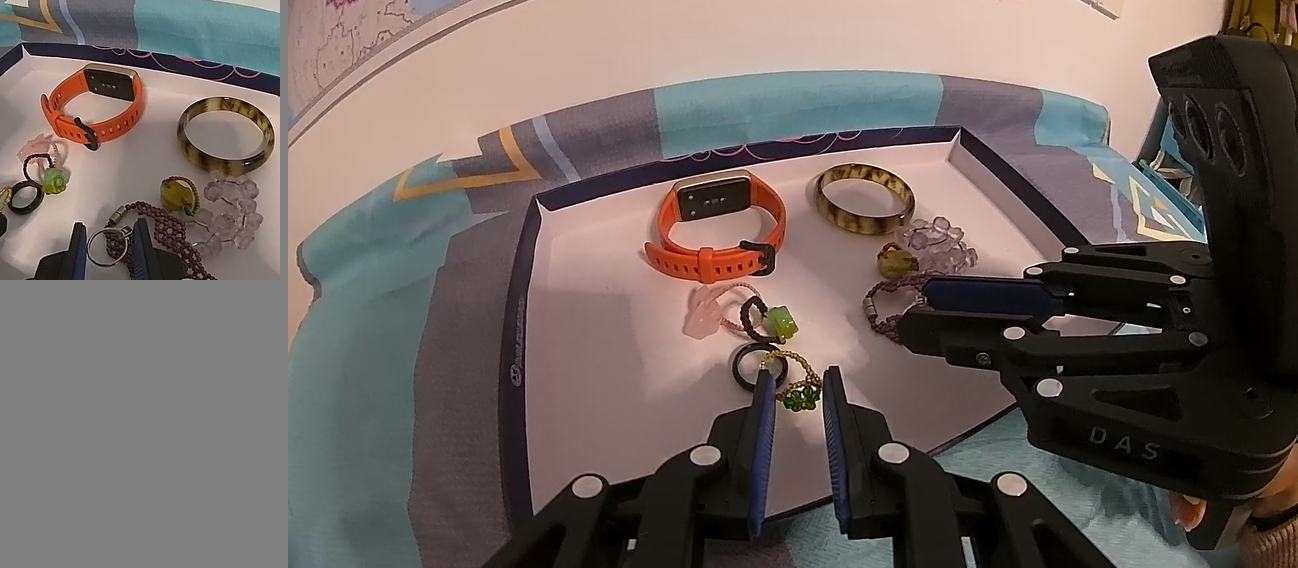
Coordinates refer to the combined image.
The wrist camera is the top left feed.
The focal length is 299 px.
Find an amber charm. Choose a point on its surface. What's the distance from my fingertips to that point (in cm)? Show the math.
Where the fingertips would meet: at (110, 240), depth ≈ 12.9 cm
Amber charm: at (177, 196), depth ≈ 14.6 cm
Forward = object depth - fingertip depth = 14.6 - 12.9 = 1.7 cm
Right of the fingertips ≈ 3.4 cm
Down from the fingertips ≈ -1.7 cm
Distance = √(forward² + right² + down²) = √(1.7² + 3.4² + (-1.7)²) = 4.2 cm
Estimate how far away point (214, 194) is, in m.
0.139
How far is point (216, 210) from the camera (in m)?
0.134
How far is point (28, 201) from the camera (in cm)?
17.0
